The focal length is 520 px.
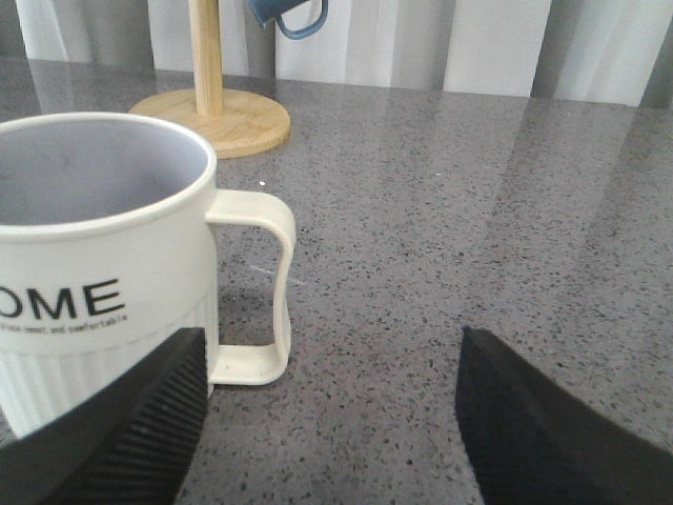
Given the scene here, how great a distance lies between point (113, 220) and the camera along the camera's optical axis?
131 millimetres

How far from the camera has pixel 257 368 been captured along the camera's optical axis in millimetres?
204

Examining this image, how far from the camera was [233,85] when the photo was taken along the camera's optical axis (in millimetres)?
539

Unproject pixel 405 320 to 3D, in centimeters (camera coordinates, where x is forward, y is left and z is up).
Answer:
(25.5, -3.6, -3.9)

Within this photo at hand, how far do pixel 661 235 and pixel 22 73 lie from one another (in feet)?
1.89

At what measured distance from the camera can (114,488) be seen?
0.223 ft

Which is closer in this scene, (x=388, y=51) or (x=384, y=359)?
(x=384, y=359)

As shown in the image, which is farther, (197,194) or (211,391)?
(197,194)

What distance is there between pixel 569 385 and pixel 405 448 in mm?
84

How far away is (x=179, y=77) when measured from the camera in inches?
21.43

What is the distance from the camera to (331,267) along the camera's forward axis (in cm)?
28.7

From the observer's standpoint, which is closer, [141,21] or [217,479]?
[217,479]

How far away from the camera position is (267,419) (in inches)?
7.92

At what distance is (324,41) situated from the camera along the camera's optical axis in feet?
1.79

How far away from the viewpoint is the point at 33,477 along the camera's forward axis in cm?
6.7

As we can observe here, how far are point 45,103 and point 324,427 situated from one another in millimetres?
405

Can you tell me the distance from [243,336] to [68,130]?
0.11 metres

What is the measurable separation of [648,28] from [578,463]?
0.61 metres

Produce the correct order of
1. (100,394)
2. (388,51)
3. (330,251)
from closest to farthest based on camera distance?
(100,394)
(330,251)
(388,51)

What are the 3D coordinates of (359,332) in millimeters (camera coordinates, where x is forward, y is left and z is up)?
(245, -12, -44)

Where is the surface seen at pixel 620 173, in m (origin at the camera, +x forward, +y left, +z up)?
(0.423, -0.233, 0.054)

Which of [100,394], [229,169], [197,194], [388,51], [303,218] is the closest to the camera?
[100,394]

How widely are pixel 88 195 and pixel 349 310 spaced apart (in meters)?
0.13
